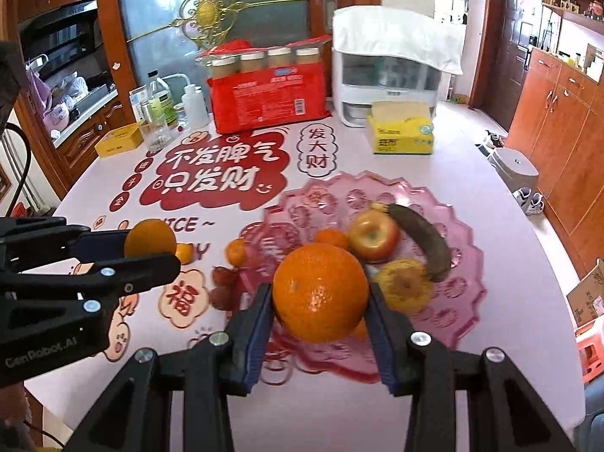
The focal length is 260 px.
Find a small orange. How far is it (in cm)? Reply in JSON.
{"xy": [321, 290], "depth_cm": 9.7}
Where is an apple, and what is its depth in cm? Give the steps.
Location: (373, 230)
Edges: (355, 217), (391, 253)
Apparent span = sqrt((391 - 355)^2 + (253 - 217)^2) = 51 px
Real span ≈ 6.2 cm
Distance = focal length * real span / apparent span = 260 * 6.2 / 51 = 31.6 cm
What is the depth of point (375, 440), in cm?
18.9
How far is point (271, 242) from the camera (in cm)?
30.3
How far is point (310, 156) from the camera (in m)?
0.512
